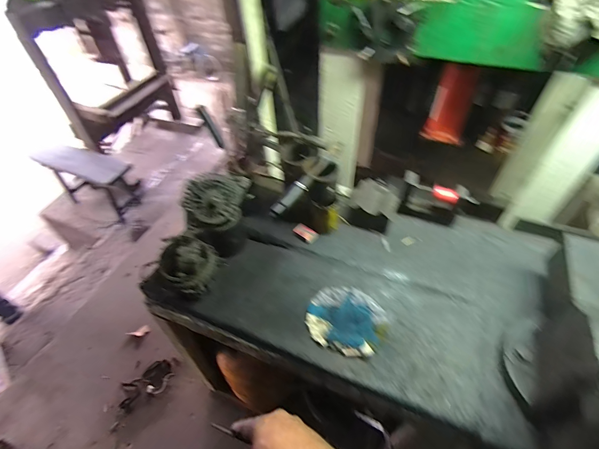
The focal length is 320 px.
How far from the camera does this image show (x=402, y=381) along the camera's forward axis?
0.681 m

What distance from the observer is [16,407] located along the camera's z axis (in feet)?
4.470

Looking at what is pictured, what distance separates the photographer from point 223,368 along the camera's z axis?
108.9 centimetres

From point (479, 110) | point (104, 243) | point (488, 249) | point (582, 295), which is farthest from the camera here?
point (104, 243)

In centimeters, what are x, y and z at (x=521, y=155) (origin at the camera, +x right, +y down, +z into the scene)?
(83.5, -25.8, 119.5)

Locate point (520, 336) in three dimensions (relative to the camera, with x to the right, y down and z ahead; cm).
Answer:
(50.2, 25.4, 71.6)

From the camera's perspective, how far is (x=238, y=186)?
0.842m

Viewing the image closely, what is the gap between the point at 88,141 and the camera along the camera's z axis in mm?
2359

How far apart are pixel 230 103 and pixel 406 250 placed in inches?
75.71

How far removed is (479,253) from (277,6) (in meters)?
2.214

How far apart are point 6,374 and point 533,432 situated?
90.89 inches

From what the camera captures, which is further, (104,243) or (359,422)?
(104,243)

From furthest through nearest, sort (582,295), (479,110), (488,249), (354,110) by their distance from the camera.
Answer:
1. (479,110)
2. (354,110)
3. (488,249)
4. (582,295)

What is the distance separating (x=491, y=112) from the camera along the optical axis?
3.965ft

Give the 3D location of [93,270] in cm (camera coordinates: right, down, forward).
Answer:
(-136.8, 30.8, 211.7)

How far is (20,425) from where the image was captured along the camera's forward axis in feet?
4.264

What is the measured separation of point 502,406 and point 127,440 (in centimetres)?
141.3

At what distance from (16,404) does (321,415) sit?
4.404ft

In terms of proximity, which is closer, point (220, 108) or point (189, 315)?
point (189, 315)

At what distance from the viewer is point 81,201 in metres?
2.461

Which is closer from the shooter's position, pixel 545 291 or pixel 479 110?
pixel 545 291

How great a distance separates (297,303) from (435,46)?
0.739 meters

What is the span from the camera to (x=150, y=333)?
5.255ft
